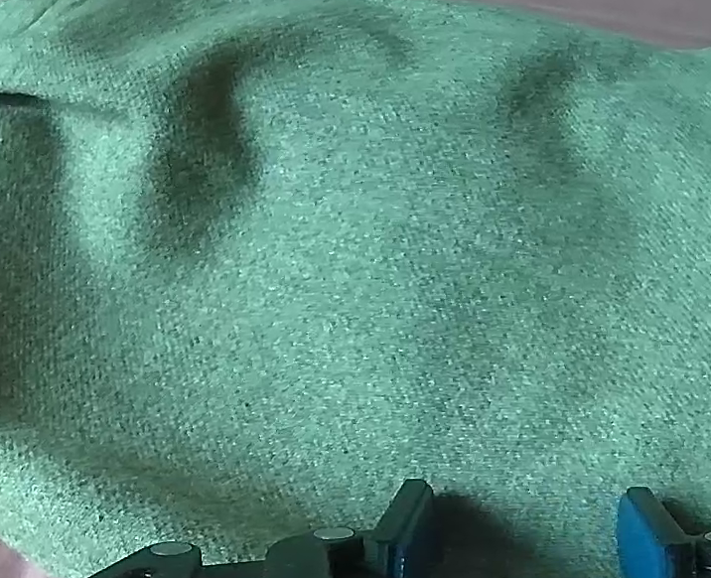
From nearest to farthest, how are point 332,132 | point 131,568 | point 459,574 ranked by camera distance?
point 131,568, point 459,574, point 332,132

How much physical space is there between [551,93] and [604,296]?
0.075 meters

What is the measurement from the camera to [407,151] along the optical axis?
0.201m

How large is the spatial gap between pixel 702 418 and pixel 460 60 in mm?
132

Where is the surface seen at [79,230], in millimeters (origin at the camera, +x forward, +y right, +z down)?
(201, -80, -17)

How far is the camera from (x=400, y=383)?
0.173 m

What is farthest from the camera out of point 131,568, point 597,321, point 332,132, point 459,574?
point 332,132

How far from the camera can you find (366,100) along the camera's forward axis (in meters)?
0.211

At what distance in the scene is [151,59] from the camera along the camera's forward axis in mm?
215

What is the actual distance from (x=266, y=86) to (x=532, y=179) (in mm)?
84

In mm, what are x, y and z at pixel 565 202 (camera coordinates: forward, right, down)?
(196, 57, -24)

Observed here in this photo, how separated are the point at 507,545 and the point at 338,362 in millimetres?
60

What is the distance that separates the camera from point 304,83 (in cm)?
21.7

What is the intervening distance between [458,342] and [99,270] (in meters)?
0.099

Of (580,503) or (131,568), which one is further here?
(580,503)

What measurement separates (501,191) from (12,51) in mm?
172

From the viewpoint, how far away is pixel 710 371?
6.48 inches

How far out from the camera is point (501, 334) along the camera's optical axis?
0.582 feet

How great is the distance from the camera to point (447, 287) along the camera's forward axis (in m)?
0.185

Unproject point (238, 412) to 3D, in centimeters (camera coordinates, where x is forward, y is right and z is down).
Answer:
(17.4, -2.9, 2.9)

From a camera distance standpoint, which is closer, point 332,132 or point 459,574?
point 459,574

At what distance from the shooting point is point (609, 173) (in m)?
0.203

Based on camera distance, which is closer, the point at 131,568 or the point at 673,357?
the point at 131,568
